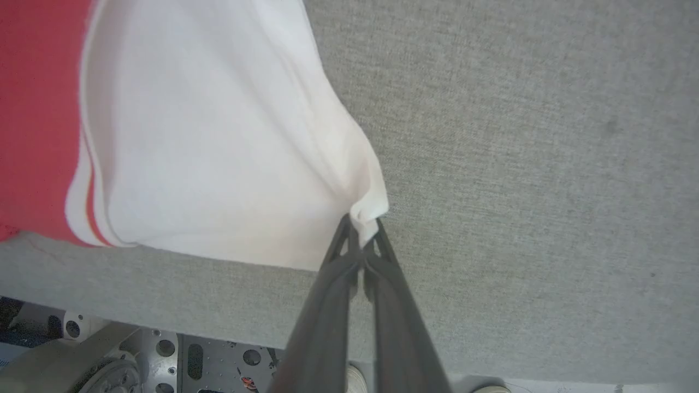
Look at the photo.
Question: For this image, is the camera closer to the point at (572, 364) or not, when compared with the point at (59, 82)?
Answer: Nope.

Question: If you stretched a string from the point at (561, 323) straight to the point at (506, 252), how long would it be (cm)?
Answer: About 5.6 cm.

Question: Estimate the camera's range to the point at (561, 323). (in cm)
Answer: About 14.0 cm.

